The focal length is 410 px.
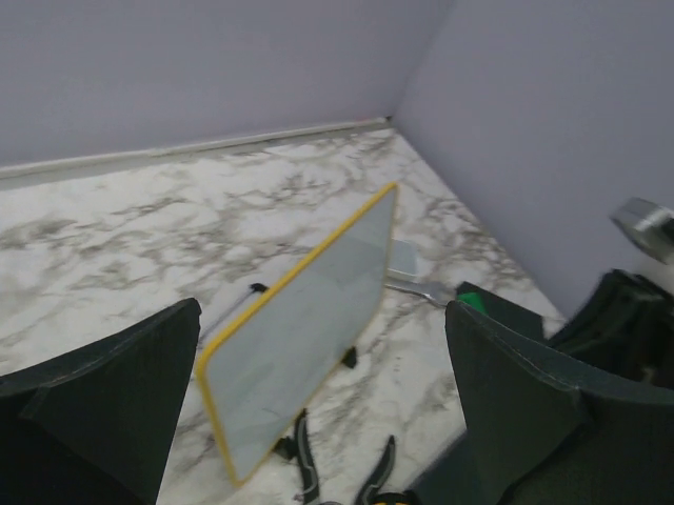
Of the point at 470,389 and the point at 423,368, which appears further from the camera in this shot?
the point at 423,368

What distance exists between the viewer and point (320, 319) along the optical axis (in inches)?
16.46

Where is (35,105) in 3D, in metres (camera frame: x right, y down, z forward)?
(-0.373, -0.186, 0.499)

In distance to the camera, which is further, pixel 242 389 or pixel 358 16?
pixel 358 16

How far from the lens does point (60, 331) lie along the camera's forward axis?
1.445ft

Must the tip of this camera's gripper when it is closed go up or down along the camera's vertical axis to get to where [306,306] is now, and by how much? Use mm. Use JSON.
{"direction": "down", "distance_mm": 26}

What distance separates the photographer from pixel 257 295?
1.824ft

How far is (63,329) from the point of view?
17.45 inches

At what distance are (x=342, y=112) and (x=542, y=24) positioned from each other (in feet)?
1.276

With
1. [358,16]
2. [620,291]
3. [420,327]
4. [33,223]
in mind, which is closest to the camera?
[620,291]

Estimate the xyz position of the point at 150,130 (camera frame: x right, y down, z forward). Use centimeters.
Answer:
(-29.1, -19.4, 62.7)

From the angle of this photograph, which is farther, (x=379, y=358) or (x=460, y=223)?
(x=460, y=223)

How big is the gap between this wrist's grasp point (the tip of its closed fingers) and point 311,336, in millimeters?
273

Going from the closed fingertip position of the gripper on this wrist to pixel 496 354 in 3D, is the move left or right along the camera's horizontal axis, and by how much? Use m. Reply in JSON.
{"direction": "right", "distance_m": 0.045}

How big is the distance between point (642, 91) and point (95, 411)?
77.6cm

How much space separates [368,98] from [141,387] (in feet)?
2.837

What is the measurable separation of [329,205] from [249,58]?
0.852 feet

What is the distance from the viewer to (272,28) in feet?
1.981

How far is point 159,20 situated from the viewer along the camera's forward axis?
501 mm

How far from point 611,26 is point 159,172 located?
0.714 m

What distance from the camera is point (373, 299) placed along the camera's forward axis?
0.549 meters

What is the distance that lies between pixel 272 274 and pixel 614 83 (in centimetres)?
59.8

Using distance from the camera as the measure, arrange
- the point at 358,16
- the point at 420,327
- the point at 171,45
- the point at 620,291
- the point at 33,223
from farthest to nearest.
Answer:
the point at 358,16 → the point at 420,327 → the point at 171,45 → the point at 33,223 → the point at 620,291

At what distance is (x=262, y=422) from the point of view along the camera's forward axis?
0.390 meters

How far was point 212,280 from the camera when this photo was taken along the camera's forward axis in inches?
21.43

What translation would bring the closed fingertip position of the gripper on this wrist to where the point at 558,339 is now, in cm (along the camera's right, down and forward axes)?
(18.1, 4.6, 17.8)

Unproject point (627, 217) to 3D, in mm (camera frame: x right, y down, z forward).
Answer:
(206, -29, 294)
